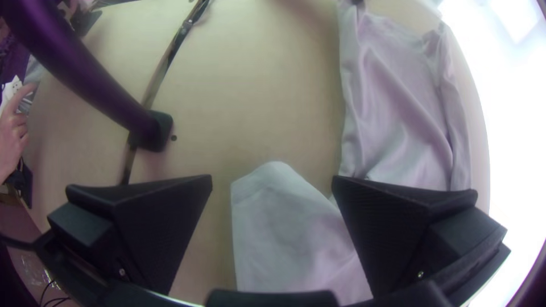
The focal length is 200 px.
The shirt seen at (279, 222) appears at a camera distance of 0.157 m.
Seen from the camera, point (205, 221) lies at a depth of 0.175 m.
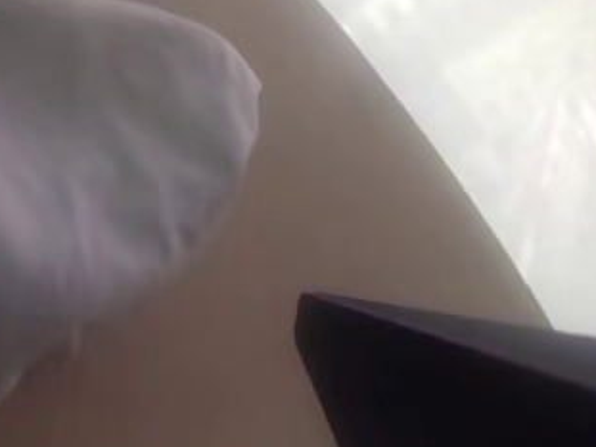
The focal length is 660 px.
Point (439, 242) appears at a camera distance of 0.419 m.
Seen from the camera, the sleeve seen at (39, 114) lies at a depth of 0.182 m.
